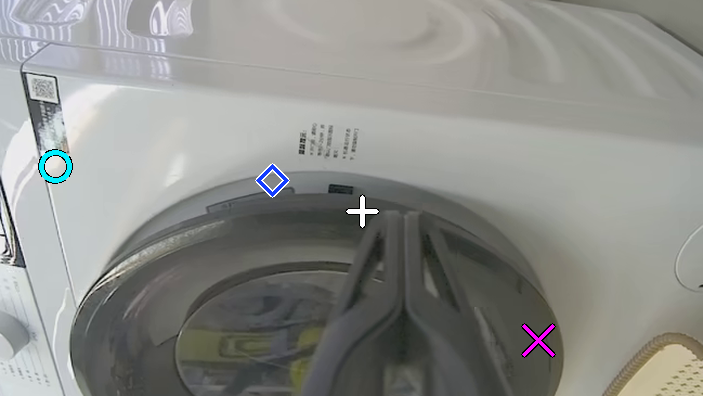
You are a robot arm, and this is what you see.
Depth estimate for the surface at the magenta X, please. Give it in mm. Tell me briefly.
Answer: I'd estimate 446 millimeters.
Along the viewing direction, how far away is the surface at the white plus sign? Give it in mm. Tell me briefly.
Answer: It's about 383 millimeters away.
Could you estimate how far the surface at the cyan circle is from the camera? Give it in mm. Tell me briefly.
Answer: That's 409 millimeters.
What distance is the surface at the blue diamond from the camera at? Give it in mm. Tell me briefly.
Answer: About 406 millimeters.
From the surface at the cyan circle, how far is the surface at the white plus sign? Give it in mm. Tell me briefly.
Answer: Looks like 234 millimeters.
